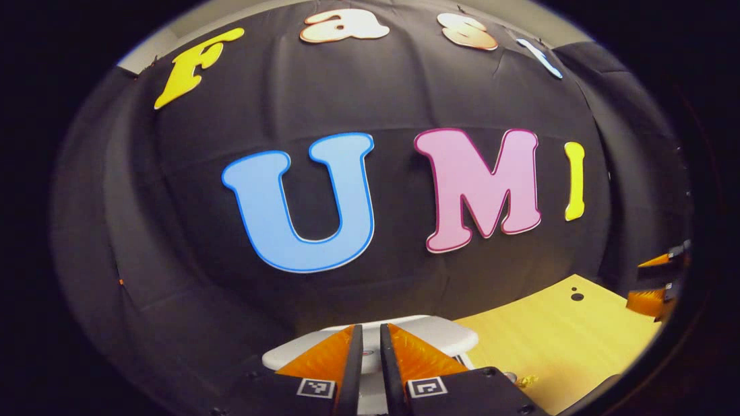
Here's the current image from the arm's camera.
Along the camera's viewing axis, the point at (278,254) is 449mm out.
In this image, the depth of the point at (200,159) is roughly 396mm.
The distance separating the point at (480,134) and the point at (474,209) is roughly 202mm.
A string stretched from the point at (278,254) to the point at (398,119) would measure 427mm.
